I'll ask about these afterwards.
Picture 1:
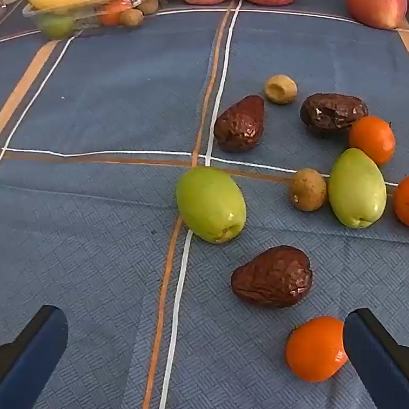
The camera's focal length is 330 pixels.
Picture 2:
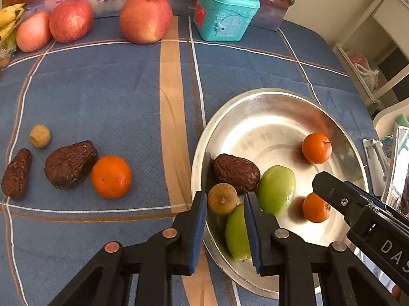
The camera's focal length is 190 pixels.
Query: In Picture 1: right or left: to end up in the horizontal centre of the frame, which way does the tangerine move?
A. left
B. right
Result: A. left
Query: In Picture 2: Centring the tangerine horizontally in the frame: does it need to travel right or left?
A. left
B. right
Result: B. right
